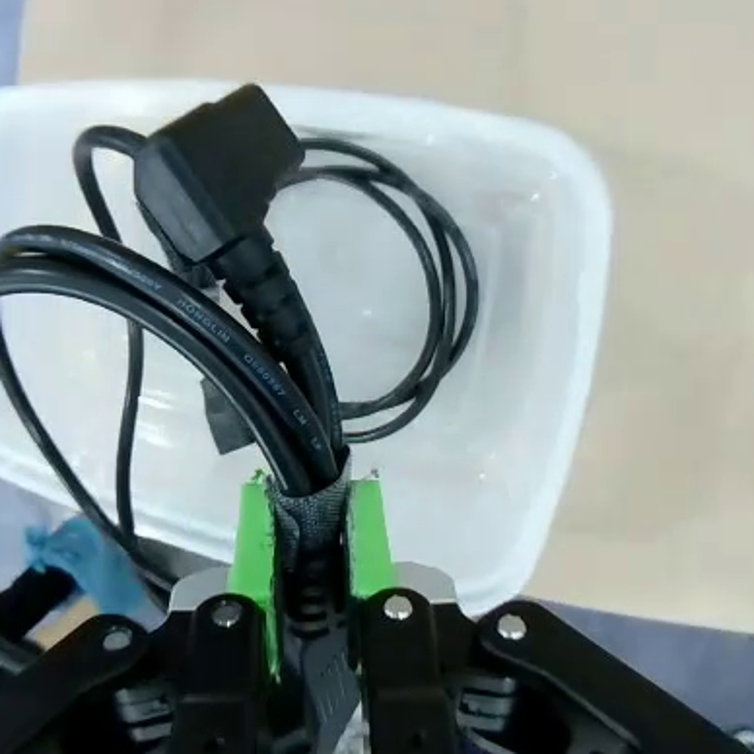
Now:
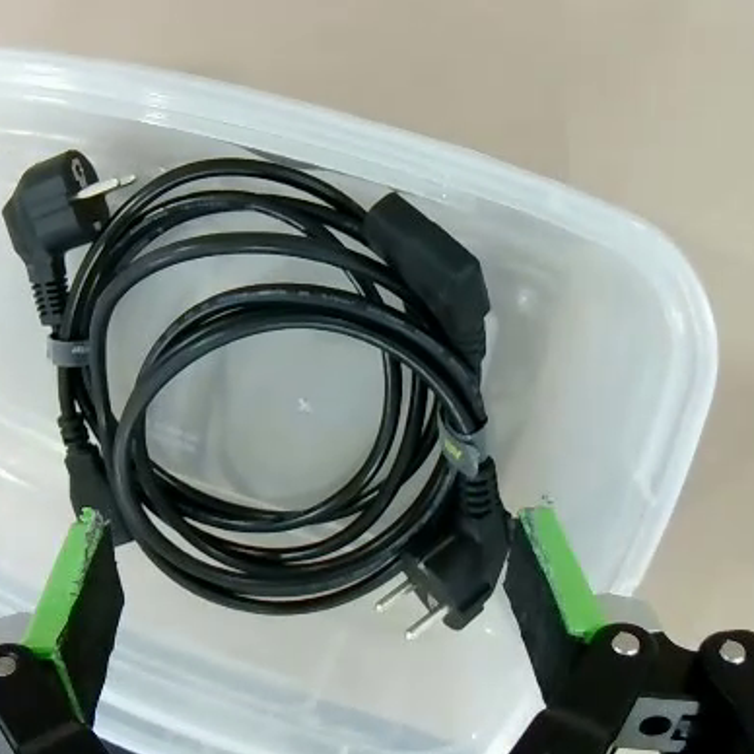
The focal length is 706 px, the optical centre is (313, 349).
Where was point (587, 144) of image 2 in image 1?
[549, 94]
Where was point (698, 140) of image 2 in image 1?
[635, 77]
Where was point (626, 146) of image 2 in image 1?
[579, 90]
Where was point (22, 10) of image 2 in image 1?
[120, 52]
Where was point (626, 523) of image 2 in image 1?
[573, 335]
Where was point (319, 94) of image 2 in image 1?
[349, 86]
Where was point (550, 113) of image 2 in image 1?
[518, 75]
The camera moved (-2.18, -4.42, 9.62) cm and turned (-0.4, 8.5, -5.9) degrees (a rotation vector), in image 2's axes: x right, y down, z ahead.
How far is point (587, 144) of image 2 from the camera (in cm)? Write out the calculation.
Same point in image 1: (549, 94)
Lens distortion: too large to triangulate
Depth ≈ 25.1 cm
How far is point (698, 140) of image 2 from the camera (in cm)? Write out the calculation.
Same point in image 1: (635, 77)
Lens distortion: too large to triangulate
Depth ≈ 24.1 cm
